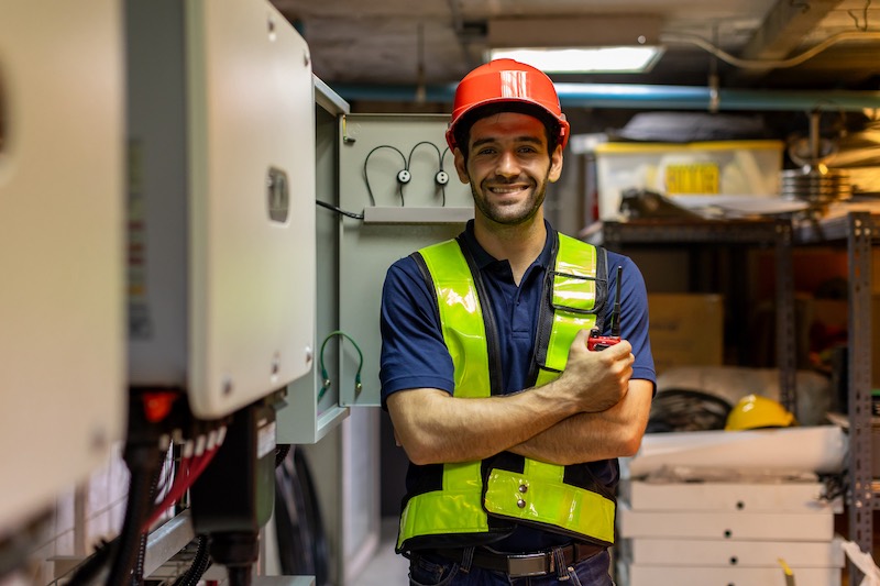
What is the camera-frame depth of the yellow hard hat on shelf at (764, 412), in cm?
284.8
